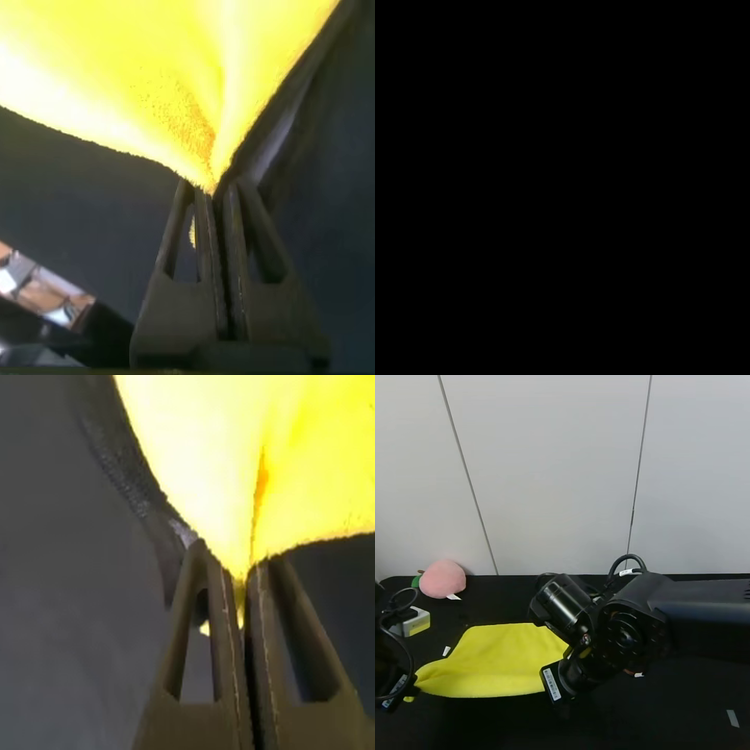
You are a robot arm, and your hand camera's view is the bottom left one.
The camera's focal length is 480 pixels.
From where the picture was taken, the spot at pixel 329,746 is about 2.8 inches away.
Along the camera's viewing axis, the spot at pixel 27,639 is 10.3 inches out.
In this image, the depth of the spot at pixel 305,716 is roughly 2.9 inches.
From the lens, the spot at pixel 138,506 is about 9.0 inches away.
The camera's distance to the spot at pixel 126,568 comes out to 9.5 inches.
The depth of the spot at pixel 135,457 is 8.6 inches.
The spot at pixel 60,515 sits 9.1 inches from the camera.
